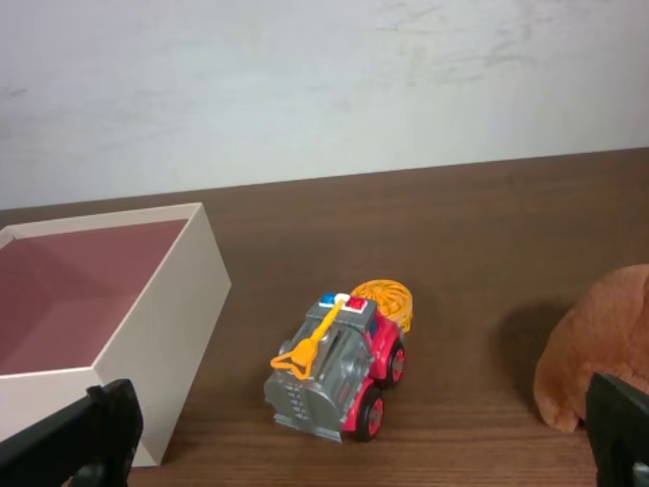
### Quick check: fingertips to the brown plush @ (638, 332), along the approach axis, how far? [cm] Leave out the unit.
11.0

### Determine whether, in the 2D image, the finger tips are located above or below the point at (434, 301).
Below

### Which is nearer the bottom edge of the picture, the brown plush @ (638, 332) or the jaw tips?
The jaw tips

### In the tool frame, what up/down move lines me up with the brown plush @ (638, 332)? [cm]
down: 6.1

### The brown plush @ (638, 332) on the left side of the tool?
Nope

